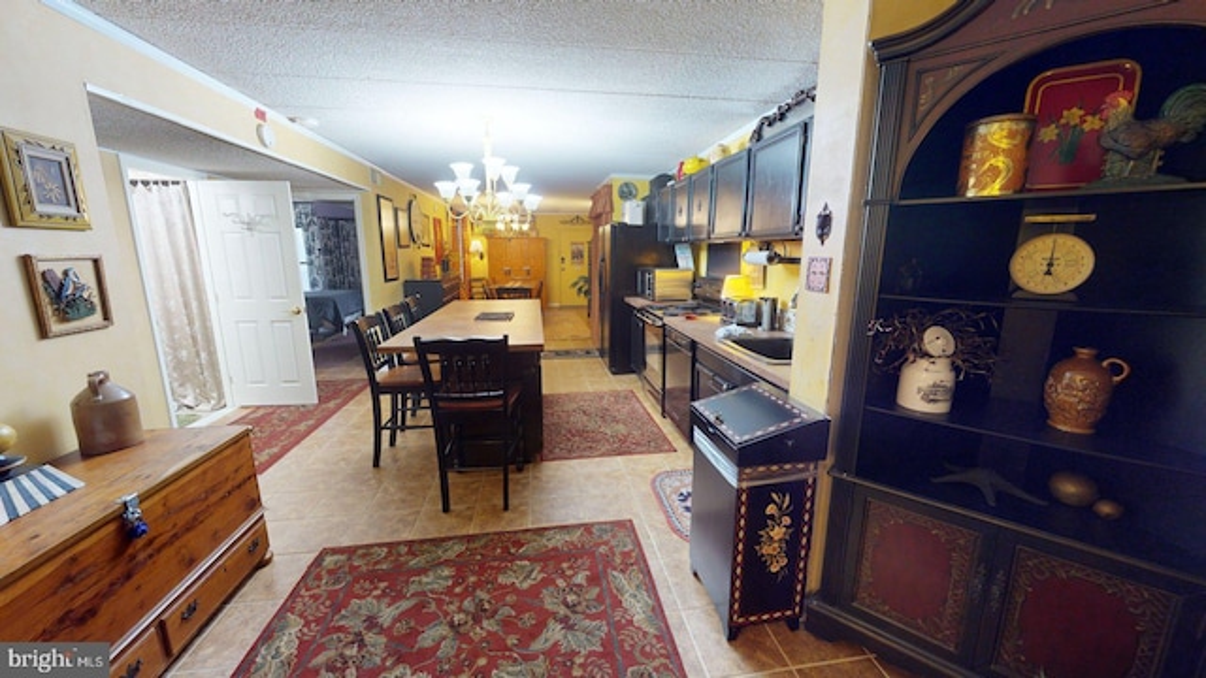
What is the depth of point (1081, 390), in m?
1.211
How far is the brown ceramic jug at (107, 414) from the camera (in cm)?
157.8
